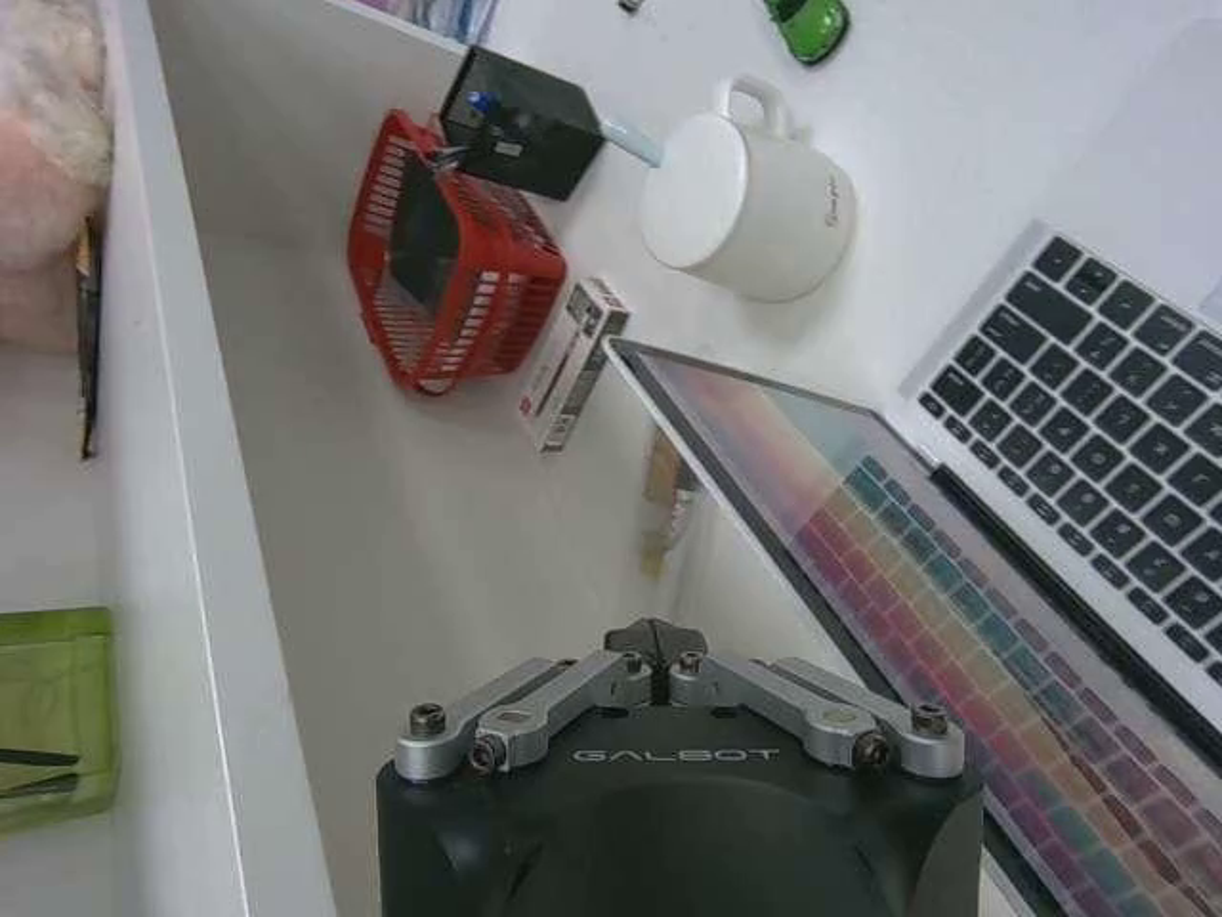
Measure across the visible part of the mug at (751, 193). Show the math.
Physical size: about 11.7 cm
Edges: (643, 236), (833, 162)
Apparent size = sqrt((833 - 643)^2 + (236 - 162)^2) = 204 px
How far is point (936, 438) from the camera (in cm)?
38.8
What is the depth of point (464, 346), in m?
0.652
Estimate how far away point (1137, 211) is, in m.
0.320
